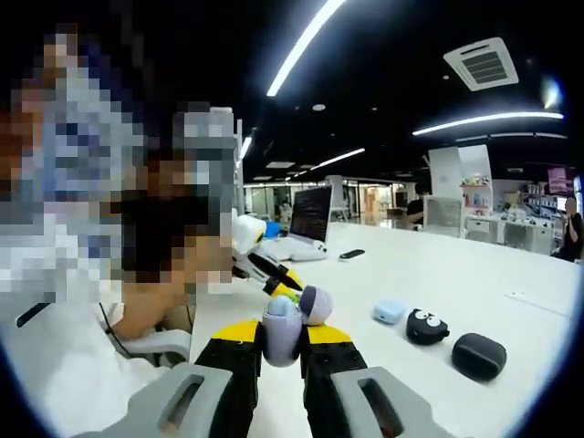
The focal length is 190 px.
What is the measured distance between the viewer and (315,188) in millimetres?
814

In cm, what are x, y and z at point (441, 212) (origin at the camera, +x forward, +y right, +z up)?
(110.9, 119.8, 14.5)

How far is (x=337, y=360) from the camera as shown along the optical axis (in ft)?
0.217

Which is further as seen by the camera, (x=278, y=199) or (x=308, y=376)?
(x=278, y=199)

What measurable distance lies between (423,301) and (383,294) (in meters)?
0.092

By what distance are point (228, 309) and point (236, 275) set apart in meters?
0.072

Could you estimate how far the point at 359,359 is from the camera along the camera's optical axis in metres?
0.066

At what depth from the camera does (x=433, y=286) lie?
0.334 metres

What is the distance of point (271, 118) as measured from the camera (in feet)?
10.236

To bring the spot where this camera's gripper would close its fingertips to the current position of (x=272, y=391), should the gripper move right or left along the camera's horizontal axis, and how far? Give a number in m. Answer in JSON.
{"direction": "left", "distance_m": 0.024}

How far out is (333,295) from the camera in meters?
0.380

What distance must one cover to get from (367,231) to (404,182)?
4.924 metres

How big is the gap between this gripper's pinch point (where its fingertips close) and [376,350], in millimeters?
167

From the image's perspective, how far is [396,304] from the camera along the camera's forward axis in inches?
10.54

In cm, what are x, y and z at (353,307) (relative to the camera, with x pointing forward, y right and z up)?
(32.4, 12.9, -14.2)

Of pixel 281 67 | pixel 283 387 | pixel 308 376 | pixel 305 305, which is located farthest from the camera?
pixel 281 67

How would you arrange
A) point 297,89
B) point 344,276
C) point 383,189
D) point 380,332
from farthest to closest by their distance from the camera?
point 383,189 > point 297,89 > point 344,276 > point 380,332

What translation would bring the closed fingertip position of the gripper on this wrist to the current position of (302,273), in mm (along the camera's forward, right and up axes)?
(400, 39, -62)

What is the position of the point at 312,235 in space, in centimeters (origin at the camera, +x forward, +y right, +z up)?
(78.3, 11.4, -2.0)

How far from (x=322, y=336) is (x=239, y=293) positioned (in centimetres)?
36.1

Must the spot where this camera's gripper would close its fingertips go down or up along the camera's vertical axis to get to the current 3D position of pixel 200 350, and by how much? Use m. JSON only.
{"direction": "down", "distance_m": 0.116}

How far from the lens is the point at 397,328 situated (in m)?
0.233

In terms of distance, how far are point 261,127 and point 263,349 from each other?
4.021 metres

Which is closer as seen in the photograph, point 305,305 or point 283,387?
point 305,305

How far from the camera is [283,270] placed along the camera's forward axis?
38.5 cm

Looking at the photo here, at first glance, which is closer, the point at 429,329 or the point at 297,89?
the point at 429,329

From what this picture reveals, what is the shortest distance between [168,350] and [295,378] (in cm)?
31.2
